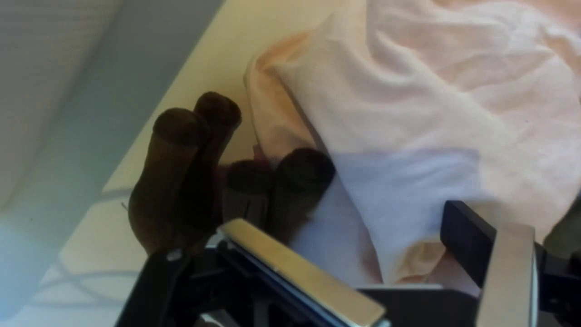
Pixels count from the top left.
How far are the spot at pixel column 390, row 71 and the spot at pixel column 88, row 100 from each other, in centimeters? 20.8
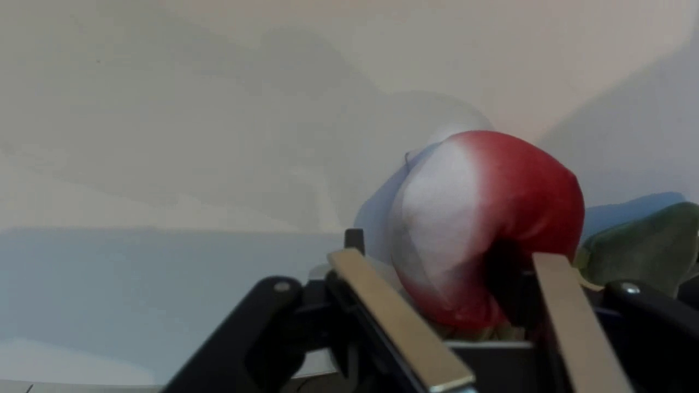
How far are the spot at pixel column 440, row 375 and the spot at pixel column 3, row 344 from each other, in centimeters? 19.9
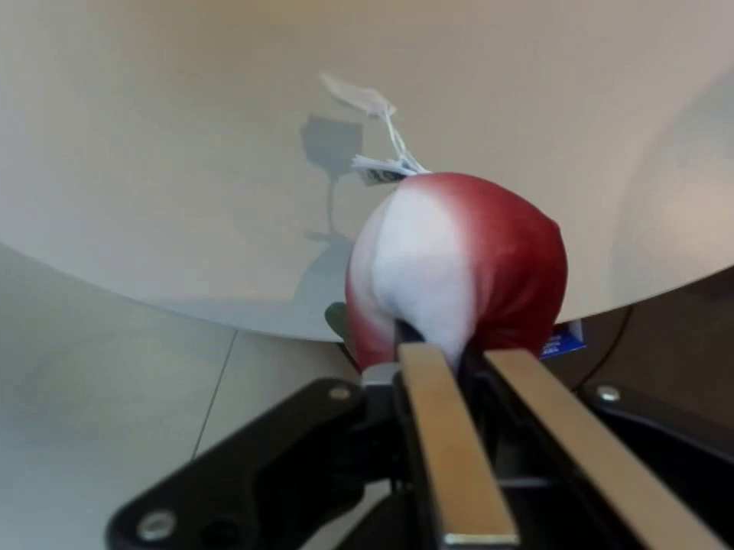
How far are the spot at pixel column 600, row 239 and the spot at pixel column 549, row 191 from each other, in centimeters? 5.0
